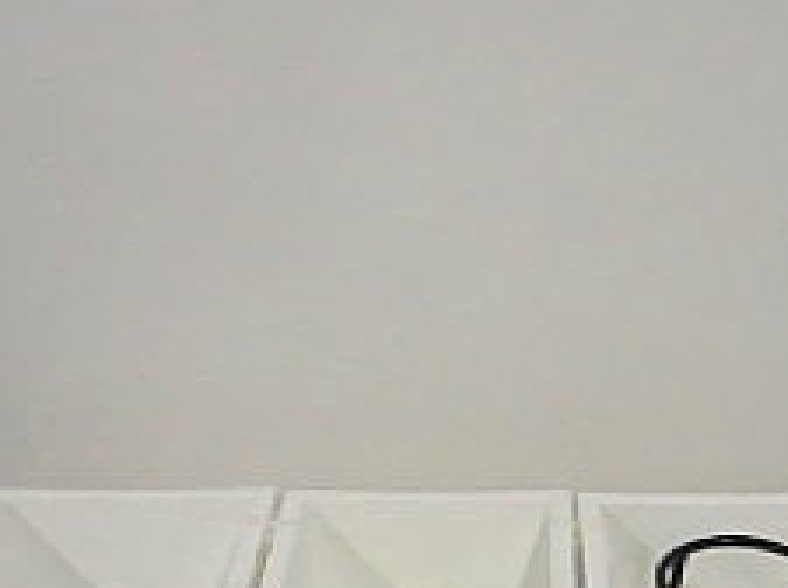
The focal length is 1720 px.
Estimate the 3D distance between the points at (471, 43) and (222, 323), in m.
0.206
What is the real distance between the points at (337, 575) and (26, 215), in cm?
25.5
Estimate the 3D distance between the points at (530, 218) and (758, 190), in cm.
12.2
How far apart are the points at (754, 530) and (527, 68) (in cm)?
27.0
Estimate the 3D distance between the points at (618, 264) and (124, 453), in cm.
30.0
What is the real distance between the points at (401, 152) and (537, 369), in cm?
14.3
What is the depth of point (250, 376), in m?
0.961
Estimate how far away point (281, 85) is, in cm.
89.3
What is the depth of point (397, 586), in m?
0.935
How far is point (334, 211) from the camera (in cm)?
92.3
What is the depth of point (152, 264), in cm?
92.9
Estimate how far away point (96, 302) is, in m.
0.941
